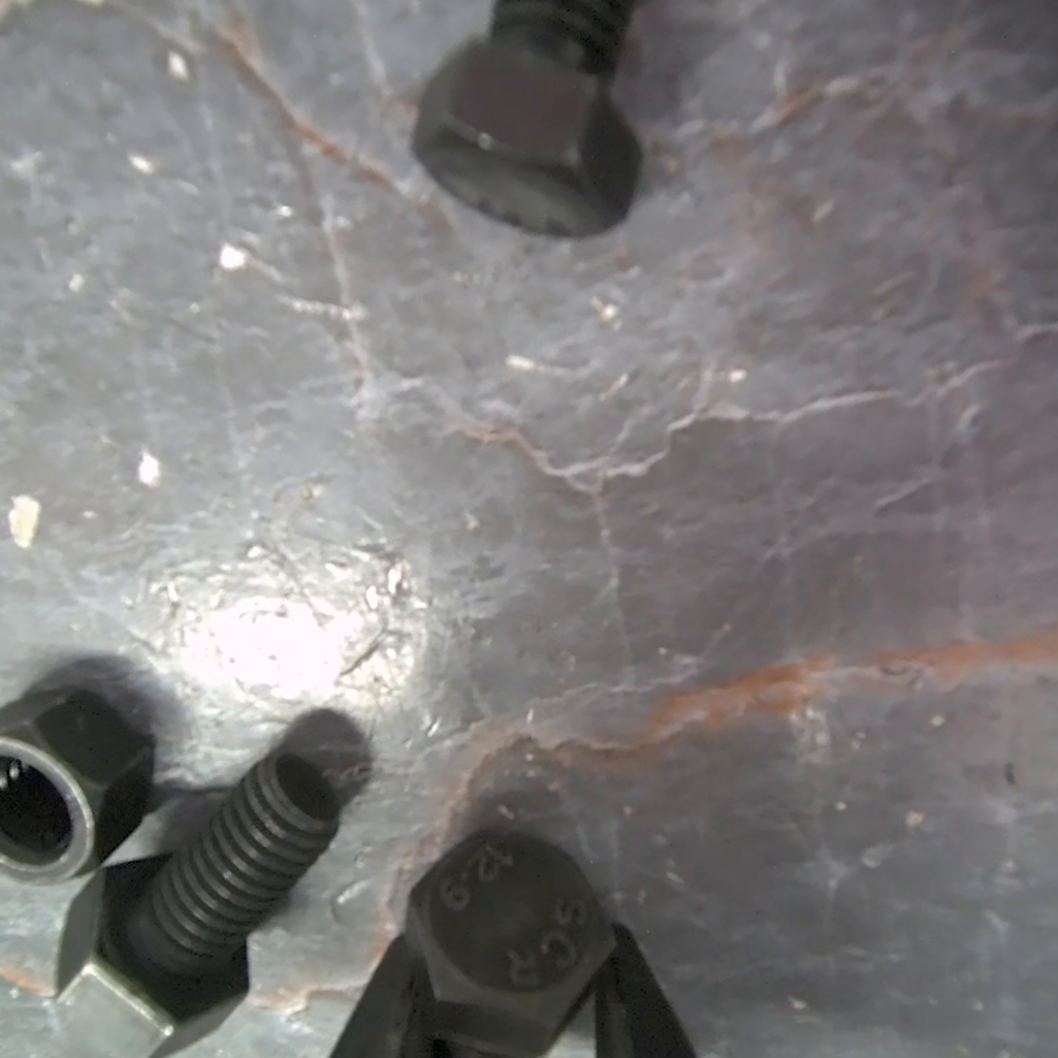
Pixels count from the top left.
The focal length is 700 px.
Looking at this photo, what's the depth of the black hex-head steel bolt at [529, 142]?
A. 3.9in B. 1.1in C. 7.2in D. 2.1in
D
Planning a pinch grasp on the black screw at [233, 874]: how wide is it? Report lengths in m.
0.012m
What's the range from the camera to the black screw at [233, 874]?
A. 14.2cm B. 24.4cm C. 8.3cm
C
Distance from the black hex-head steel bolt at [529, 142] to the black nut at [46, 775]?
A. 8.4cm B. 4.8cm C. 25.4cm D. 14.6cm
A
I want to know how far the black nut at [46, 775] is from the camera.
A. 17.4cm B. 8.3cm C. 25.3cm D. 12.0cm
B
